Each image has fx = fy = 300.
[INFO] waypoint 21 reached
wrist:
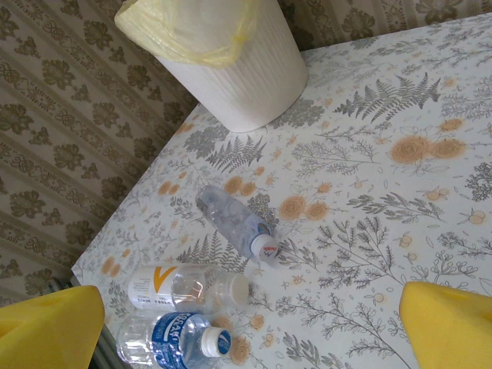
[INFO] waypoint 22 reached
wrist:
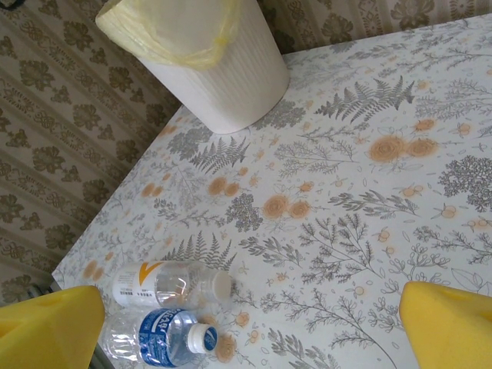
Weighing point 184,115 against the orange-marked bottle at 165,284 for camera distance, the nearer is the orange-marked bottle at 165,284.
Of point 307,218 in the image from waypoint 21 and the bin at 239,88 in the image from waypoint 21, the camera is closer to point 307,218 in the image from waypoint 21.
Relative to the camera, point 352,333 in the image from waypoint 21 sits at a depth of 29.7 cm.
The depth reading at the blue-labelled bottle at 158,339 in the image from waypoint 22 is 34.0 cm.
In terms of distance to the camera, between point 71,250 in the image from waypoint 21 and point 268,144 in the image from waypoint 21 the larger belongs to point 71,250 in the image from waypoint 21.
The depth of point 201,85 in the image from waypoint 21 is 54.2 cm.
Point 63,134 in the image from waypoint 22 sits 73.2 cm from the camera.
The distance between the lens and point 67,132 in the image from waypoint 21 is 72.5 cm.
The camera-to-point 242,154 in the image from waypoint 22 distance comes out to 57.1 cm.
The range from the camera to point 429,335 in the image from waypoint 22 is 8.0 cm.
